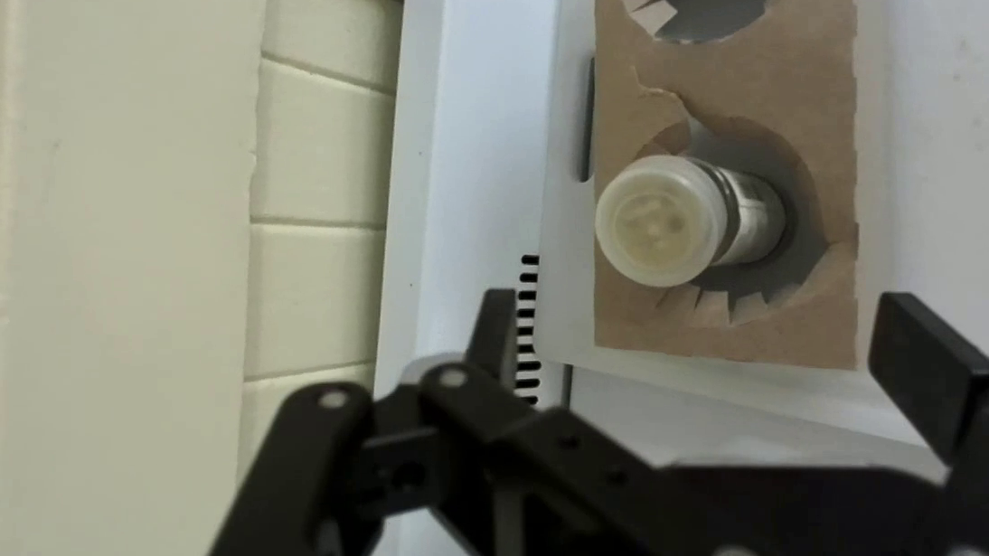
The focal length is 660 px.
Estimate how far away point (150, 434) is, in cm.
28.1
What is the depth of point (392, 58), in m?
0.41
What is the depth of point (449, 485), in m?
0.12
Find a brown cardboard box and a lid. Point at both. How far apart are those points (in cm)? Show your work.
Brown cardboard box: pixel (761, 80), depth ~ 24.9 cm
Lid: pixel (660, 214), depth ~ 23.2 cm
Difference across the image ~ 6.5 cm
Depth difference = 24.9 - 23.2 = 1.7 cm
Distance = sqrt(difference across the image**2 + depth difference**2) = sqrt(6.5**2 + 1.7**2) = 6.7 cm
